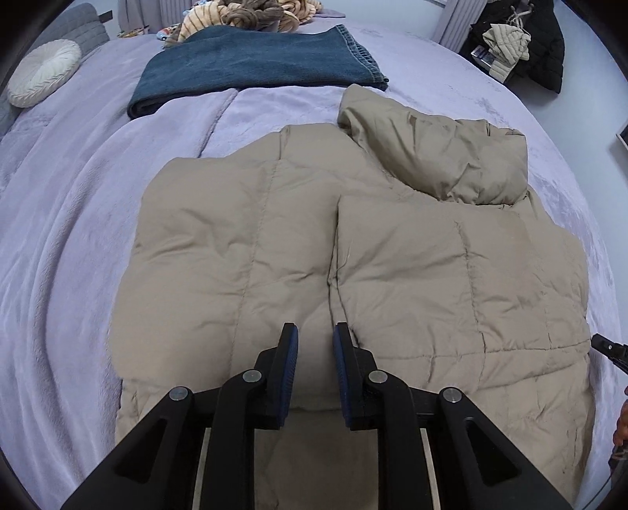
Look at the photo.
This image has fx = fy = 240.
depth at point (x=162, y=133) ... 8.4 inches
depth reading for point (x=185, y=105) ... 9.3 inches
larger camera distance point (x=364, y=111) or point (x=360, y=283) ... Point (x=364, y=111)
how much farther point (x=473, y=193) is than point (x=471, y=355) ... 2.6 inches
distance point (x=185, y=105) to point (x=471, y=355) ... 15.9 inches
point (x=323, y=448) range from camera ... 4.2 inches
